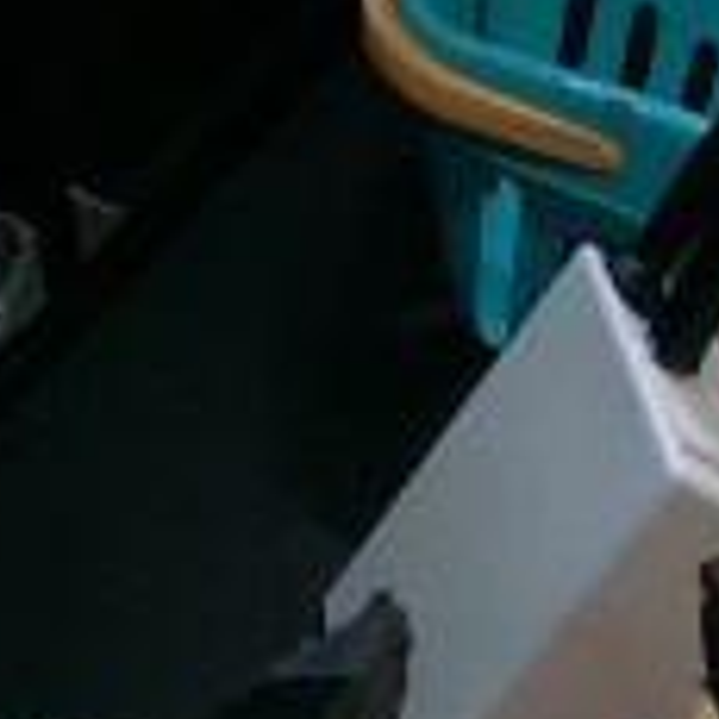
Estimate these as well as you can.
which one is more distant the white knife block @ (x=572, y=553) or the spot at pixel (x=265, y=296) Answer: the spot at pixel (x=265, y=296)
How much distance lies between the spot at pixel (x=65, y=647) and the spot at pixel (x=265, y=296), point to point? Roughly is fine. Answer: 16 centimetres
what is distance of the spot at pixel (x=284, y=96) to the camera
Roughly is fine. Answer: 56 centimetres
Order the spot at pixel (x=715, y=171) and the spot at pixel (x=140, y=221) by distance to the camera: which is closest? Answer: the spot at pixel (x=715, y=171)
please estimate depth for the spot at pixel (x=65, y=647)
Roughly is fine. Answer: 36 centimetres
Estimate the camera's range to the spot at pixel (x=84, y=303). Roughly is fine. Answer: 46 centimetres
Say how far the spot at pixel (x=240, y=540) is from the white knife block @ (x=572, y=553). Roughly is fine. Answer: 17 centimetres
